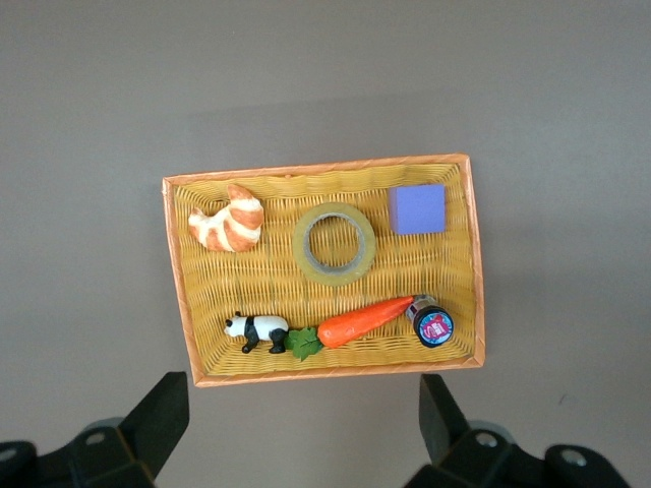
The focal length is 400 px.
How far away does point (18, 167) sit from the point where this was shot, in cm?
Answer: 56.1
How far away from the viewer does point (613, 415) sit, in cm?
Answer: 60.1
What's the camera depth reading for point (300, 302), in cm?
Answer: 57.8
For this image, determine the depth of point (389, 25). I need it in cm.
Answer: 53.9
